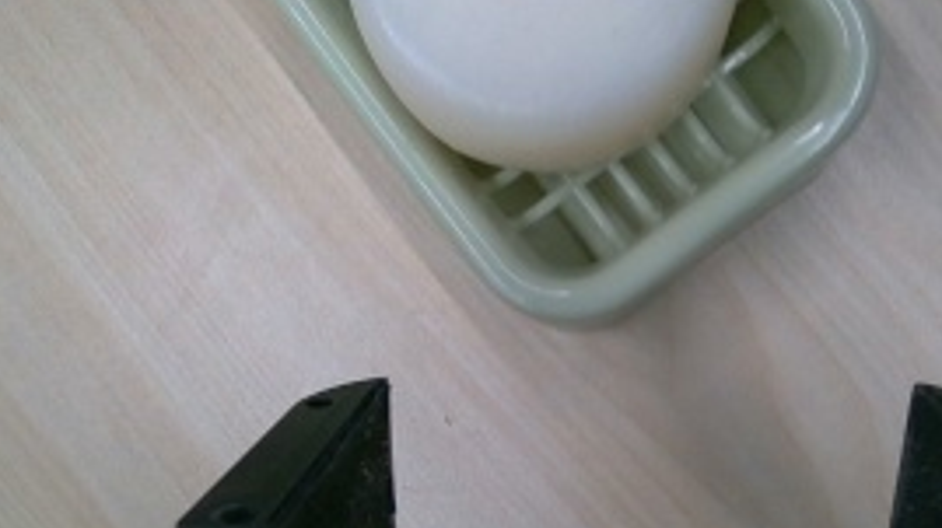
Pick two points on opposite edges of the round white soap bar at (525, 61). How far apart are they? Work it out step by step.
True size ~ 5.5 cm
Edges: (376, 61), (712, 61)
Apparent size = 712 - 376 = 336 px
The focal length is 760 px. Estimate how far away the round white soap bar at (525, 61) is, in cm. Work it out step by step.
Depth = focal length * true size / apparent size = 760 * 5.5 / 336 = 12.4 cm
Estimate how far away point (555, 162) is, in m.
0.13
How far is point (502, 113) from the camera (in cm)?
12.2
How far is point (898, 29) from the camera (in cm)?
16.3
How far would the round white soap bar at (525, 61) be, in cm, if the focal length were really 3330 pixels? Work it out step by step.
Depth = focal length * true size / apparent size = 3330 * 5.5 / 336 = 54.5 cm
